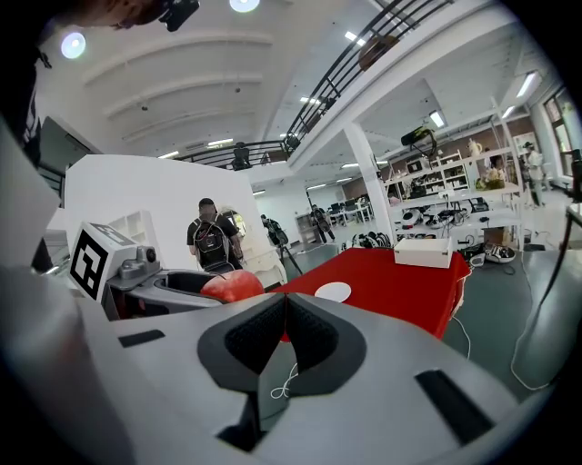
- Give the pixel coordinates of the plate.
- (334, 291)
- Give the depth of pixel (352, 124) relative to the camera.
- Approximately 1.94 meters.
